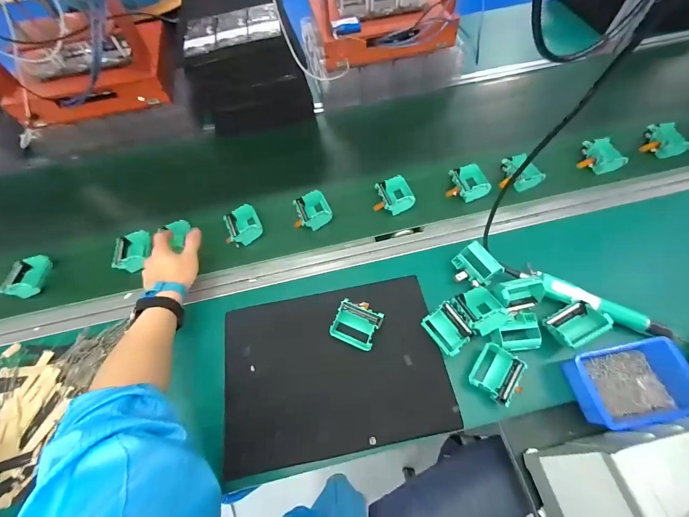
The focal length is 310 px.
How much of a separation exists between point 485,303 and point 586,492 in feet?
0.854

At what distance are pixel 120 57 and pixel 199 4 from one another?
1.306 feet

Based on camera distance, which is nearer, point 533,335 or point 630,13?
point 533,335

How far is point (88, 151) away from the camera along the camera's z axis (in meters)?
0.768

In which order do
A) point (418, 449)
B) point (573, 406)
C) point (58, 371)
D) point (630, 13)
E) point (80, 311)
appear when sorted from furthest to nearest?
point (418, 449) > point (630, 13) > point (80, 311) > point (58, 371) > point (573, 406)

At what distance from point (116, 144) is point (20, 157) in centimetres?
27.6

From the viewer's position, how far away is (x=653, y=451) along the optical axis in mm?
326

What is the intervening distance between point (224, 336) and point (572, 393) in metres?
0.558

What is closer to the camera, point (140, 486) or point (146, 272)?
point (140, 486)

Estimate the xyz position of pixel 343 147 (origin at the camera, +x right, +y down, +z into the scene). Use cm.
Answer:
(-0.4, -28.9, 80.1)

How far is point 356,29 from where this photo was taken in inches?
27.16

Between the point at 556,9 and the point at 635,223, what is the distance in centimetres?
81.8

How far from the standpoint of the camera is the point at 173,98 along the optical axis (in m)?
0.761

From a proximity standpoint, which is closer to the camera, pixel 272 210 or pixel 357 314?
pixel 357 314

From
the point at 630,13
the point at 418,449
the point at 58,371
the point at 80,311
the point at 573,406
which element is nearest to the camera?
the point at 573,406

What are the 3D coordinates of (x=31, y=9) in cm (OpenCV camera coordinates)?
(-62.0, -49.3, 60.8)

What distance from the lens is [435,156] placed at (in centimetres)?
77.1

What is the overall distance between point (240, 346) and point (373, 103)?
62.5 centimetres

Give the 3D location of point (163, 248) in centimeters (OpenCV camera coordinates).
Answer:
(-31.5, -1.7, 53.6)

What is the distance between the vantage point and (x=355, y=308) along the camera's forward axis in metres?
0.503

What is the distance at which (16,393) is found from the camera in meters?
0.506

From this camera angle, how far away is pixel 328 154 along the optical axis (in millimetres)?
798

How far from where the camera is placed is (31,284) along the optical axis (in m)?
0.574
